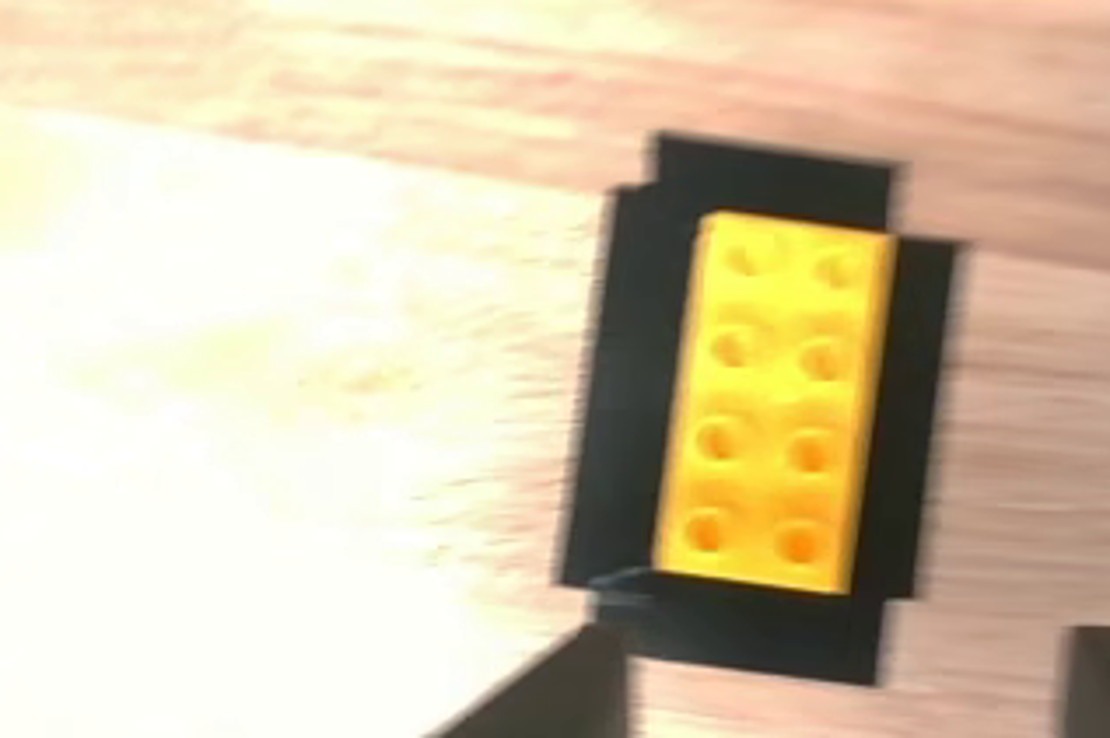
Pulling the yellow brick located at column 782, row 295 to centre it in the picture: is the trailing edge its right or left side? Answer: right
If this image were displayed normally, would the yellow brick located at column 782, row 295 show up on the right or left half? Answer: right
